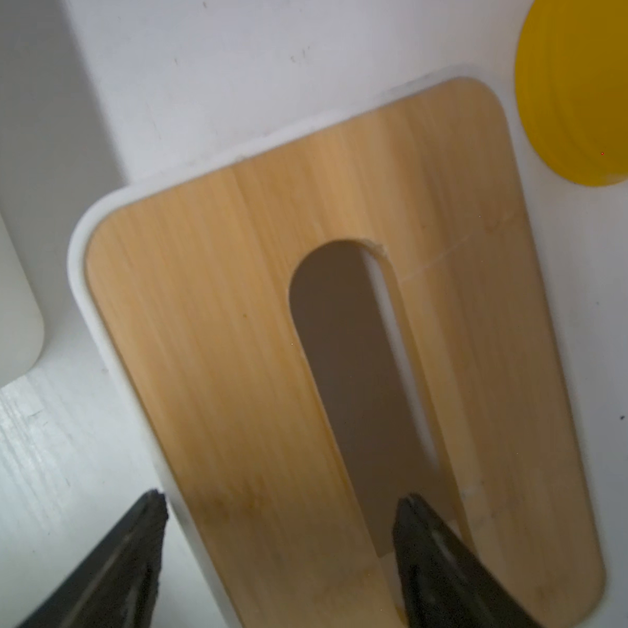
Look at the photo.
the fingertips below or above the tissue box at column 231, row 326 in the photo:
Below.
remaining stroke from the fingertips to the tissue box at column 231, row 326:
14 mm.
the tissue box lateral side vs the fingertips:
Left.
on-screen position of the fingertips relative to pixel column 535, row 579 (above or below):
Above.
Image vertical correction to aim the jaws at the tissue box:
Up.
